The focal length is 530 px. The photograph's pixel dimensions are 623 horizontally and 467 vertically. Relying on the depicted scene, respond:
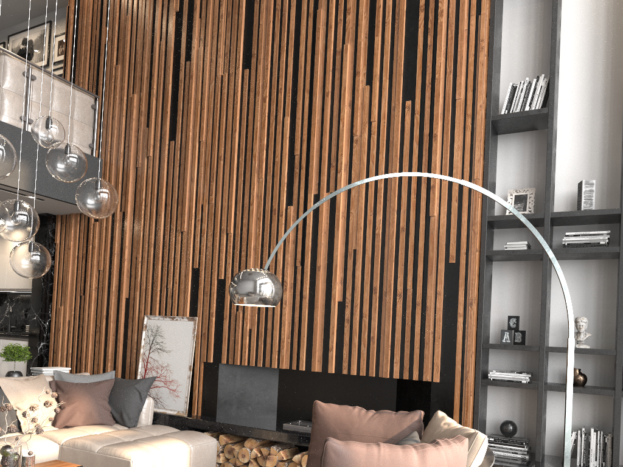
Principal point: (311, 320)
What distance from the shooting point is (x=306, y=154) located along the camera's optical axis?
491 cm

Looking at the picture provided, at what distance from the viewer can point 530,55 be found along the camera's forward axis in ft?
14.8

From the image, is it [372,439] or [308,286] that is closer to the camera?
[372,439]

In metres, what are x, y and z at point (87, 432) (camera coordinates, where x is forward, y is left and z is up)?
(4.69, 1.97, -0.99)

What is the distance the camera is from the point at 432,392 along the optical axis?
4.29 m

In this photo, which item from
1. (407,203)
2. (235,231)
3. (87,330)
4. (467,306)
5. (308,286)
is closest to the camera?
(467,306)

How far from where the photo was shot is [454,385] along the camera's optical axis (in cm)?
421

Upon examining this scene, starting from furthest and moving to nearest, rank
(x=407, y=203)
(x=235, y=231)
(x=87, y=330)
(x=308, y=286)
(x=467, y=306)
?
(x=87, y=330) → (x=235, y=231) → (x=308, y=286) → (x=407, y=203) → (x=467, y=306)

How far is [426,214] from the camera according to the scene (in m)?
4.36

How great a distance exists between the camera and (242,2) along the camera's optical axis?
5318 millimetres

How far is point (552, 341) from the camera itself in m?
4.32

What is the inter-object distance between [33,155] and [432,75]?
3991 mm

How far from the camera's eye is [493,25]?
4325 millimetres

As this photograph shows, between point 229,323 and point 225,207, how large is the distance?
3.81ft

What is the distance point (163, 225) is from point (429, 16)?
3.25m

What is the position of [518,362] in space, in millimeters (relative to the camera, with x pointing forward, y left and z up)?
(4430, -1723, -349)

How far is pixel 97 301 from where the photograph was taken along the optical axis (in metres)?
6.16

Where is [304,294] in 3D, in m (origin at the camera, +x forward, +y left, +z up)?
(4.84, 0.06, 0.24)

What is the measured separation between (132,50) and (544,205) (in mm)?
4787

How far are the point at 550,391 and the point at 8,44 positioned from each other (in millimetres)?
8843

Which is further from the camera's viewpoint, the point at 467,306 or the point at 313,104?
the point at 313,104

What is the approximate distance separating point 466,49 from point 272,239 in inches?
89.6

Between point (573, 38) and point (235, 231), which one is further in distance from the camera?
point (235, 231)
